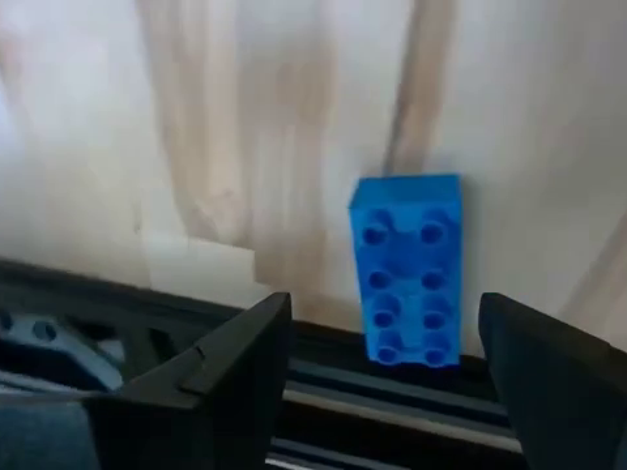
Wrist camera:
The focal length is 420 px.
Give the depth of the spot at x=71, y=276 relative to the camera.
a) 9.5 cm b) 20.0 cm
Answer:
b
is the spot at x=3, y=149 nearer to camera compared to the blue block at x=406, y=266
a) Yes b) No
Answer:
b
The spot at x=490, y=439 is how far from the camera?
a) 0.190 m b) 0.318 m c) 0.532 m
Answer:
a
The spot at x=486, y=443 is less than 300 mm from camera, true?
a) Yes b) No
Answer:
a
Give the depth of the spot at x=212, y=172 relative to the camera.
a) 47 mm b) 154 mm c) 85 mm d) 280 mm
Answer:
b
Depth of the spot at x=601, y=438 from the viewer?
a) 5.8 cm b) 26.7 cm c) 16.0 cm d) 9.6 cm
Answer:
a
